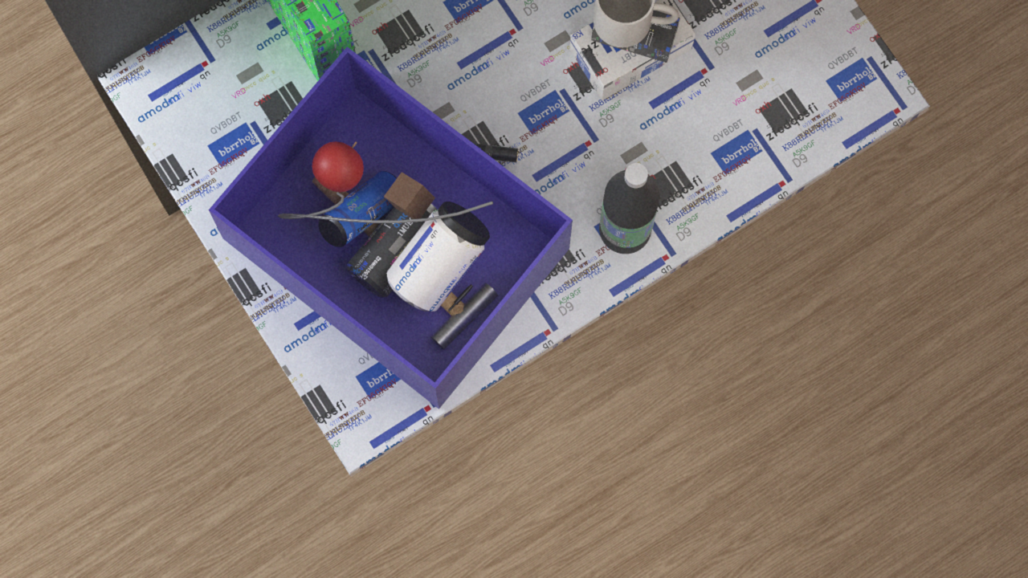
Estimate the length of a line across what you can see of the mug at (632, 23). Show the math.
Real size ≈ 11.2 cm
Endpoints: (593, 23), (670, 23)
Size in pixels = 670 - 593 = 77 px
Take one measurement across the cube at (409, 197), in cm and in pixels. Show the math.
Real size ≈ 5.7 cm
Endpoints: (393, 185), (426, 209)
Size in pixels = √((426 - 393)² + (209 - 185)²) = 41 px
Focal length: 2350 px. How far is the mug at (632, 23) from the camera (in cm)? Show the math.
Depth = focal length × real size / size in pixels = 2350 × 11.2 / 77 = 341.8 cm
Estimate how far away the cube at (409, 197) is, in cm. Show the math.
Depth = focal length × real size / size in pixels = 2350 × 5.7 / 41 = 326.7 cm
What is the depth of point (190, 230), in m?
4.239
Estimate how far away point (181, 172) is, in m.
3.417
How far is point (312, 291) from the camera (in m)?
3.206
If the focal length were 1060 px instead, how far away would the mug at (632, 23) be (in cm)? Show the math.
Depth = focal length × real size / size in pixels = 1060 × 11.2 / 77 = 154.2 cm
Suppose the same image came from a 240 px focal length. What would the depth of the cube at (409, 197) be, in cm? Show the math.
Depth = focal length × real size / size in pixels = 240 × 5.7 / 41 = 33.4 cm
